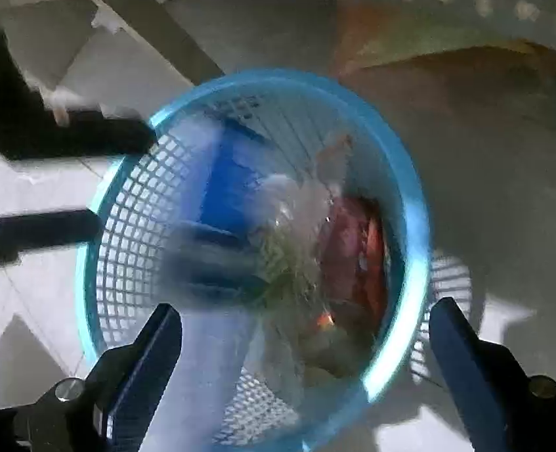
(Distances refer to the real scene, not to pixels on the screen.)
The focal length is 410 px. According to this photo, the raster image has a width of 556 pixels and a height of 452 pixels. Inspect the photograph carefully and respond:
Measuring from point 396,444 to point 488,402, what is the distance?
0.338m

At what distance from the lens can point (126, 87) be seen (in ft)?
2.303

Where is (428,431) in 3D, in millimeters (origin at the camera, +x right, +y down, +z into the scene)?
(144, 204, 338)

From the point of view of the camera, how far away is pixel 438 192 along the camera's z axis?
0.393 m

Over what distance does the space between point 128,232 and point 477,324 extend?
0.327 meters

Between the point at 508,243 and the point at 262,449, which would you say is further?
the point at 508,243

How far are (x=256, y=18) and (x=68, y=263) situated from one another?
52.0 centimetres

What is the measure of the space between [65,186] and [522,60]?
776 millimetres

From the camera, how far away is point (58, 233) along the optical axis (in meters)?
0.173

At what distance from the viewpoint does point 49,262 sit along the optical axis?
2.186 ft

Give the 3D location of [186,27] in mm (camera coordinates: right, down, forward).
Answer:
(-170, -357, 655)

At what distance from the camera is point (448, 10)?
10.8cm

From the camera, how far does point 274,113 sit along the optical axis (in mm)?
297

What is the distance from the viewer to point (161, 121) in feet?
0.955

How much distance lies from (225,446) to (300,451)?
51mm

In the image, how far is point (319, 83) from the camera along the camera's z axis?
0.241 meters

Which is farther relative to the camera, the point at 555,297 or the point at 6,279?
the point at 6,279

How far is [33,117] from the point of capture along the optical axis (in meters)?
0.108

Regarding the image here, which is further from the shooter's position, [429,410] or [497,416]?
[429,410]

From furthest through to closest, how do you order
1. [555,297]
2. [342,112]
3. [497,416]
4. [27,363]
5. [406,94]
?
[27,363]
[406,94]
[555,297]
[342,112]
[497,416]

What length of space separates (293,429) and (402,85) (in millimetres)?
387

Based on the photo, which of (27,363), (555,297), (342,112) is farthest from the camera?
(27,363)

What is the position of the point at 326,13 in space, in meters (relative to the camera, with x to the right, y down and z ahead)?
(0.067, -0.303, 0.515)
